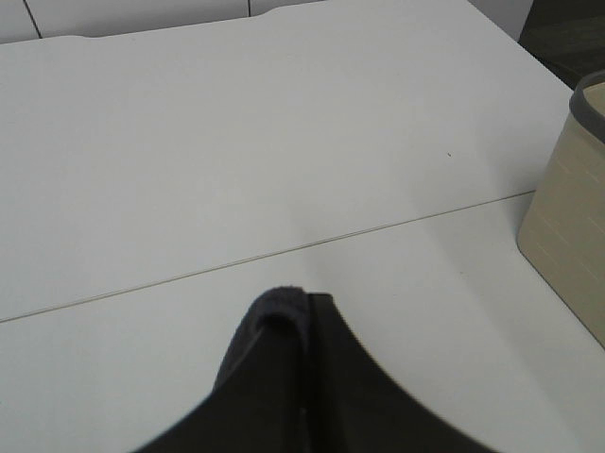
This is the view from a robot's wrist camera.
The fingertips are 13.5 in off the tabletop.
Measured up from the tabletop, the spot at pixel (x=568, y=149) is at 6.1 in.
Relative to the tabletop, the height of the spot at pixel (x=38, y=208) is 0.0 in.
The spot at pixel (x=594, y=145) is 7.0 in above the tabletop.
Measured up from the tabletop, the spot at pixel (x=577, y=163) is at 5.9 in.
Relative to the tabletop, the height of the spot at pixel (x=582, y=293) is 1.3 in.
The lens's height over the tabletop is 17.9 in.
